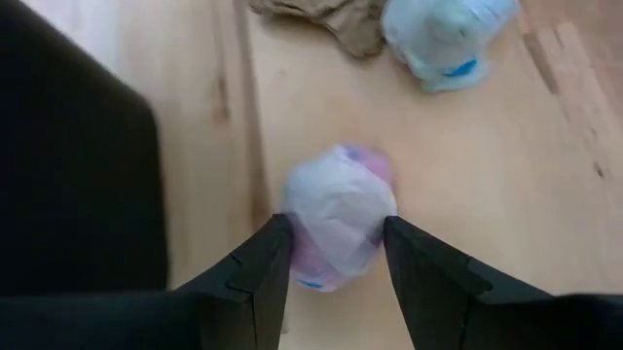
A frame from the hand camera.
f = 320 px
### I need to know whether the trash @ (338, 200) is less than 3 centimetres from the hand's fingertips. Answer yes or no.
yes

